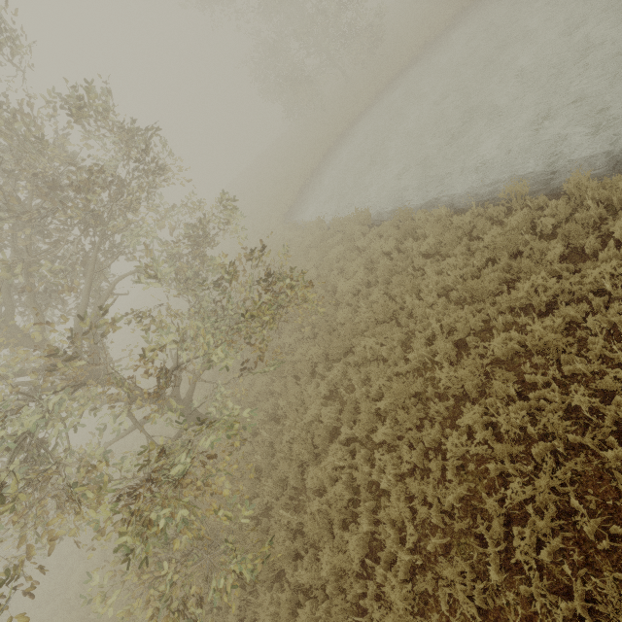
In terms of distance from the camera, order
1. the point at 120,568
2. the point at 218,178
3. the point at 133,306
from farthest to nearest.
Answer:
the point at 218,178 > the point at 133,306 > the point at 120,568

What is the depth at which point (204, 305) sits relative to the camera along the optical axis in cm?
846

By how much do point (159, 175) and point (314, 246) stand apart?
7546 millimetres

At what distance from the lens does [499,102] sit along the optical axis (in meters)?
12.0

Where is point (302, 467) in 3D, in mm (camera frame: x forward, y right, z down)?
(8203, -218, 4140)

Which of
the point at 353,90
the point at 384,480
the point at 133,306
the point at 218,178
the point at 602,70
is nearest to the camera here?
the point at 384,480

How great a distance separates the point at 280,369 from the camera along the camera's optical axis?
10.4 metres

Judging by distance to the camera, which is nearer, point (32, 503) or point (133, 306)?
point (32, 503)

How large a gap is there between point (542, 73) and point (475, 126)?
2.52m

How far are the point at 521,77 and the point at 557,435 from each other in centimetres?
1357

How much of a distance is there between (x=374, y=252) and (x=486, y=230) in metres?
3.61

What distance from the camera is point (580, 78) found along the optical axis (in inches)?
384

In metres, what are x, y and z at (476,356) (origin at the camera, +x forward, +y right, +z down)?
(6.41, 3.42, 0.93)

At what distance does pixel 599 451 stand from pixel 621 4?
1492cm

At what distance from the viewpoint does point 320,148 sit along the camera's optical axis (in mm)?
22750

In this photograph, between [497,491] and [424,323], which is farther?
[424,323]

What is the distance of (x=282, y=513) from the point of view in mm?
7051

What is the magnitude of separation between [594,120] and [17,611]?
91.7 ft

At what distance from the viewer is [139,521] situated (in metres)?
4.31

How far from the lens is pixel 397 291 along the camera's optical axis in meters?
8.94

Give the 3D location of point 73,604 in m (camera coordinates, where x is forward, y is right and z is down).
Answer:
(11.19, -8.55, 10.58)

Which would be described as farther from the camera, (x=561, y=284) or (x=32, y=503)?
(x=561, y=284)
